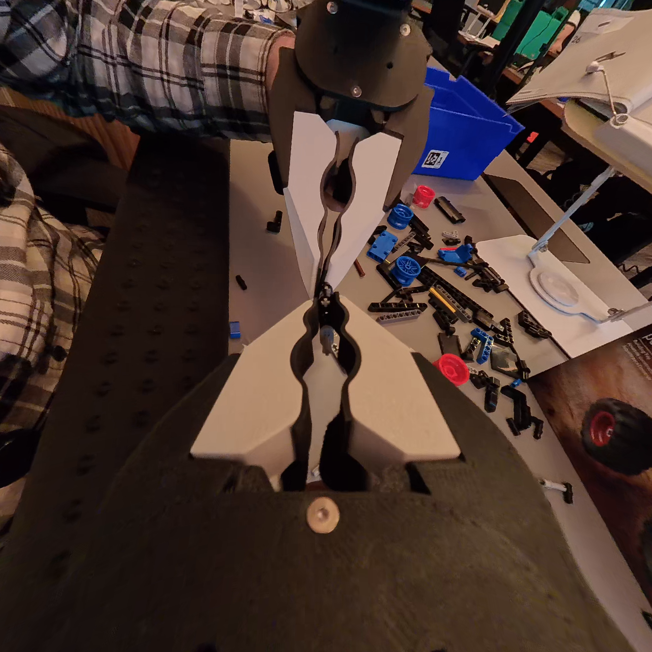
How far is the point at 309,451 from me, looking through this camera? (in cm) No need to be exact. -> 20cm
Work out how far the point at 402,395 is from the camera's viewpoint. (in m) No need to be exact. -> 0.08m
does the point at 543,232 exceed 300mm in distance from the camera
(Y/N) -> Y
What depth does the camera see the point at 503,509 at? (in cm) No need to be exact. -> 5cm
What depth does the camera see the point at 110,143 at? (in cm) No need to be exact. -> 58cm
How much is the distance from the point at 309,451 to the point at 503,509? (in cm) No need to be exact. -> 16cm
